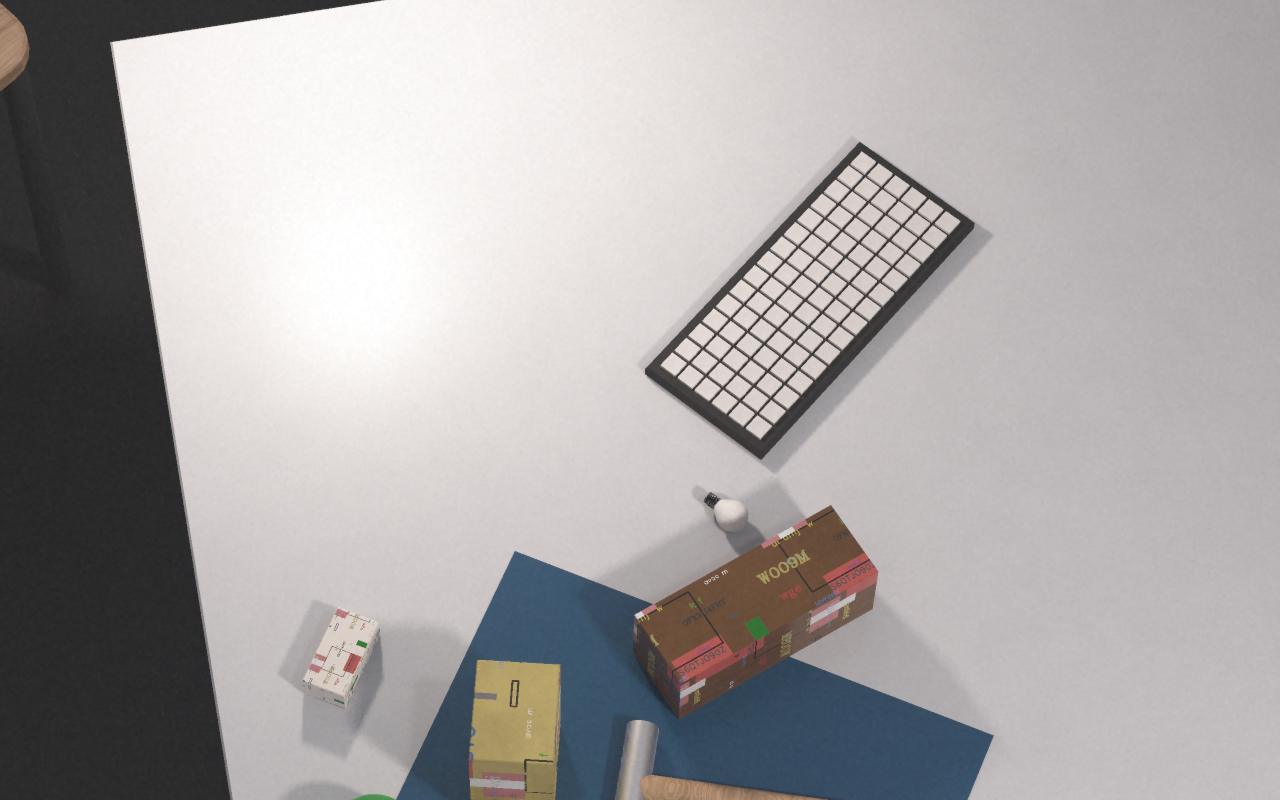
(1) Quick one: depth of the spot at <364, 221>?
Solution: 3.7 metres
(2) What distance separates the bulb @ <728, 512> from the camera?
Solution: 3.5 metres
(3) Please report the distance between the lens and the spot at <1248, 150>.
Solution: 3.7 metres
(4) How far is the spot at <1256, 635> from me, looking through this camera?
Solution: 3.5 metres
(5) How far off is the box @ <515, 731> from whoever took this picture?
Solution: 3.3 metres
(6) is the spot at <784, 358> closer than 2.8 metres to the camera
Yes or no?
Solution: no
